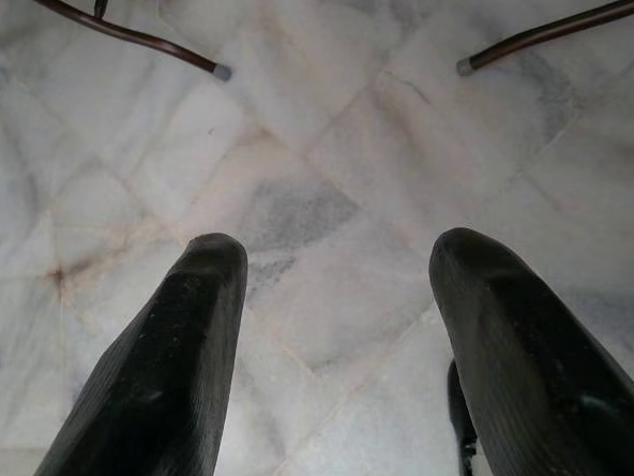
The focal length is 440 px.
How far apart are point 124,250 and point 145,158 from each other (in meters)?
0.177

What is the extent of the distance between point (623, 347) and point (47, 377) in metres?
0.940

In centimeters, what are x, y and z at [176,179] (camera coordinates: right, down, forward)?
(-25.8, -10.6, 79.4)

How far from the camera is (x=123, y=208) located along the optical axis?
814 mm

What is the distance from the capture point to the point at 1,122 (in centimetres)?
92.4

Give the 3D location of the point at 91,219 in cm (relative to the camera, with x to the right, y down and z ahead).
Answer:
(-43.3, -3.5, 82.9)

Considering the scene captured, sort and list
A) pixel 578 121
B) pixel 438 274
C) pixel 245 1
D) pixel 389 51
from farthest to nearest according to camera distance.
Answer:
pixel 245 1, pixel 389 51, pixel 578 121, pixel 438 274

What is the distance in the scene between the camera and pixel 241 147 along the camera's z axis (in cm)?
77.0

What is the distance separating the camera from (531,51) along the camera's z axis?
0.677 meters

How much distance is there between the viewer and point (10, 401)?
0.817 m

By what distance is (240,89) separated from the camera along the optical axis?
794 millimetres

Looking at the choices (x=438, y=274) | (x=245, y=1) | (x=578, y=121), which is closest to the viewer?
(x=438, y=274)

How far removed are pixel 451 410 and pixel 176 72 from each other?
2.489ft

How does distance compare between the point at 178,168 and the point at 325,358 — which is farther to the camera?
the point at 178,168

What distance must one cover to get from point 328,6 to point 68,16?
443 millimetres

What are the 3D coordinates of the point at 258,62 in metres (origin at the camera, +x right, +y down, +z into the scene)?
(-0.108, -0.321, 0.796)

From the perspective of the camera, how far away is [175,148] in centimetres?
80.6

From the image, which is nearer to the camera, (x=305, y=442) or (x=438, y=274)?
(x=438, y=274)

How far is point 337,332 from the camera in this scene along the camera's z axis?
0.674 metres

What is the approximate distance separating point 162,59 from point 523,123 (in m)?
0.669

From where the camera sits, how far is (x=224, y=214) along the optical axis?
75.5cm

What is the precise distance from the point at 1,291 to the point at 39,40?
0.540 meters

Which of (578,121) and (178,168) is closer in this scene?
(578,121)
